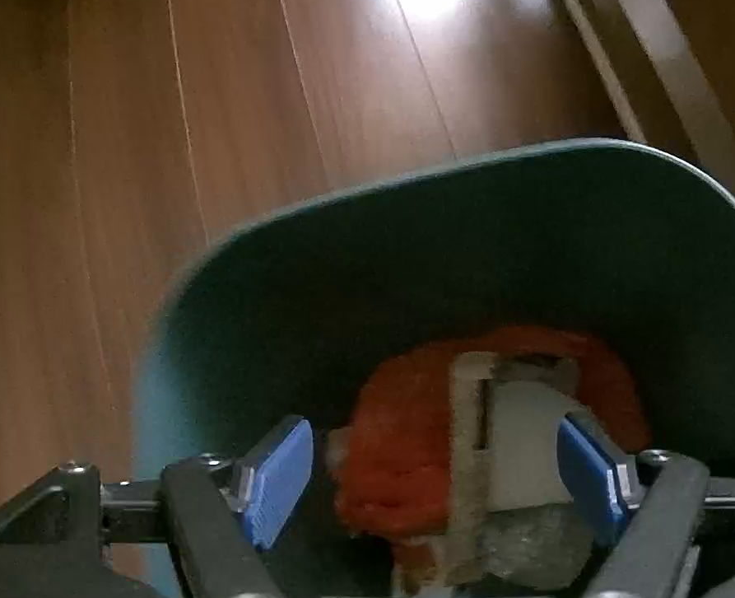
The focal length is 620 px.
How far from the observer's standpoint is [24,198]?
0.650 metres

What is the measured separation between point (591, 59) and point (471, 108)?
188mm

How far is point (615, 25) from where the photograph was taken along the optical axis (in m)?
0.695

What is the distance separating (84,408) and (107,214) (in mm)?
214

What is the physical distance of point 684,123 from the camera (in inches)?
26.80

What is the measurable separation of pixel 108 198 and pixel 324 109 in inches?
10.56

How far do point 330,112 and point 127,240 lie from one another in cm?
27.1

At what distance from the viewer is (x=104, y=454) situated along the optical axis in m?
0.600

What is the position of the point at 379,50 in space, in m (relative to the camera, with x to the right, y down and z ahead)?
(0.009, -0.299, 0.706)

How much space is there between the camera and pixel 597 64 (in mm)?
717

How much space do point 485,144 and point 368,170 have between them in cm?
13.9

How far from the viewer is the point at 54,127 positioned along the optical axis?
26.34 inches

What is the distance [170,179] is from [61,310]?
0.624 ft

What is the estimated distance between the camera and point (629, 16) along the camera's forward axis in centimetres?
69.5

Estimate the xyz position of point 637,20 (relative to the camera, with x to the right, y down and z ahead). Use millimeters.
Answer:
(345, -366, 694)

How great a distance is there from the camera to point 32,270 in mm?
634

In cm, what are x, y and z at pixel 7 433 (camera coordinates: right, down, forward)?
(-40.6, 15.0, 59.7)

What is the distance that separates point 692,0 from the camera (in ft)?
1.705
